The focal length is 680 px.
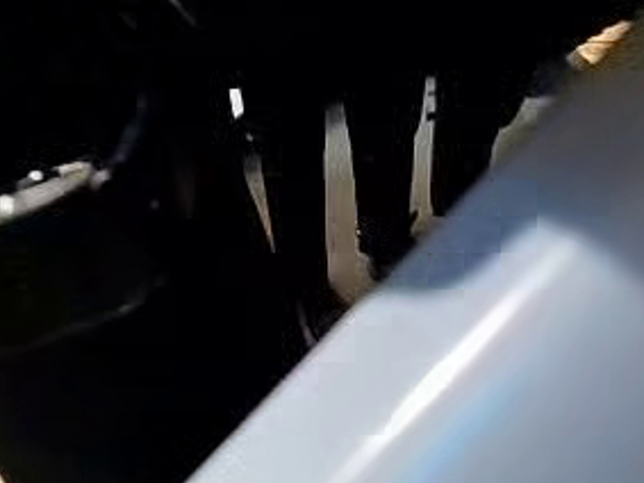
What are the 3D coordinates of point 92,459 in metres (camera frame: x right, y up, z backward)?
(-0.023, -0.022, -0.068)

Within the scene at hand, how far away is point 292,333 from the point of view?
3.07 inches

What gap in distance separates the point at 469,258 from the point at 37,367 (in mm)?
40

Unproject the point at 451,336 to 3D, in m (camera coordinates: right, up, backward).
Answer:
(0.010, -0.007, -0.050)

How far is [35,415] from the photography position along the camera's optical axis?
65 mm

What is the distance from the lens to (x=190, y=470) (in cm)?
7.1

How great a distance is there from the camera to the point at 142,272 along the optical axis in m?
0.061

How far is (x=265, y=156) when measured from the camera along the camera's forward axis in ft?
0.233

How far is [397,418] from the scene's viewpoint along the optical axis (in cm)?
4.9

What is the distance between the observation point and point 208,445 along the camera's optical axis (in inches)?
2.76

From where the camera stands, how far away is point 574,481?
0.152 ft

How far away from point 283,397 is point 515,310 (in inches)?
0.72

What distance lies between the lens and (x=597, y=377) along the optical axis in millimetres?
47

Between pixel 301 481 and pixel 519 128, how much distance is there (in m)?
0.057

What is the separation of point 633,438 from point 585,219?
0.052ft

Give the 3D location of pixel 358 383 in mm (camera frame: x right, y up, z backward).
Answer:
(3, -11, -51)
